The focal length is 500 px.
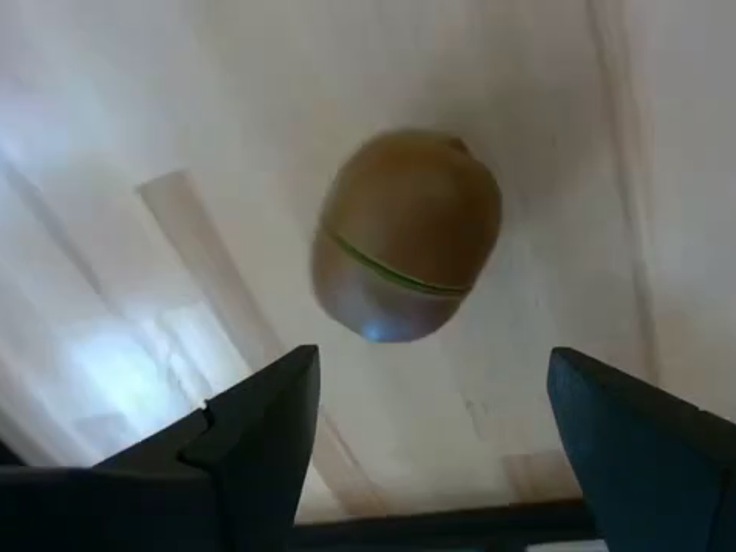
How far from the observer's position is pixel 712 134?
0.15m

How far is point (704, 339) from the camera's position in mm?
181

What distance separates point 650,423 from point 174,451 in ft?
0.21

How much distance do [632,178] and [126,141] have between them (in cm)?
19.7

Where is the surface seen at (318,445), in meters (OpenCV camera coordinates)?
(-0.025, 0.087, 0.256)

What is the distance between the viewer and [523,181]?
17.5cm

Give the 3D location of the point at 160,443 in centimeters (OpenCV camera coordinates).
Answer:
(-2.7, 2.2, 6.5)

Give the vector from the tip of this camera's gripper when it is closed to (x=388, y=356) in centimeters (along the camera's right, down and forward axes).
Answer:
(-0.6, 1.6, 11.3)

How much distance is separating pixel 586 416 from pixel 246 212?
6.31 inches

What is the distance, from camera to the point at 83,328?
0.867 feet

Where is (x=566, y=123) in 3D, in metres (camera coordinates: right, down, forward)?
(0.067, -0.051, 0.163)

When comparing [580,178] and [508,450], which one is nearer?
[580,178]

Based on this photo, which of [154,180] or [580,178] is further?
[154,180]

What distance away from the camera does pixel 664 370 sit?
0.19 metres

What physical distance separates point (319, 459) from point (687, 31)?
238 millimetres

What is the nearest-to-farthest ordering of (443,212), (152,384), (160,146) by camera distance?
(443,212)
(160,146)
(152,384)

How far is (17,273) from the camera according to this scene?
26.0 cm

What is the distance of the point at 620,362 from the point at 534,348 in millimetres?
34

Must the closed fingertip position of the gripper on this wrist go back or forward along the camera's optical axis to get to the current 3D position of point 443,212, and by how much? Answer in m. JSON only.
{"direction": "forward", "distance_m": 0.035}

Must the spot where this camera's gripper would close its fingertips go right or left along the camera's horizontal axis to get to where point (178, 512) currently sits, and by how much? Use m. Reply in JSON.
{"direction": "left", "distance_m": 0.034}

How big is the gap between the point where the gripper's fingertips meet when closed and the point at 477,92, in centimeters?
10.3

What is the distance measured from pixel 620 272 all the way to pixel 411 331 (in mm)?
85

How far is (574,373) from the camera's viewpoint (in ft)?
0.30

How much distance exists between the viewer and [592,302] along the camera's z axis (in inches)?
7.34

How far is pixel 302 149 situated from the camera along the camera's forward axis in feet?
0.63

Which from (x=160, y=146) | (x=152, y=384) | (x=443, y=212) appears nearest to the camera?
(x=443, y=212)

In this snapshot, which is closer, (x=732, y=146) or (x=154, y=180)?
(x=732, y=146)
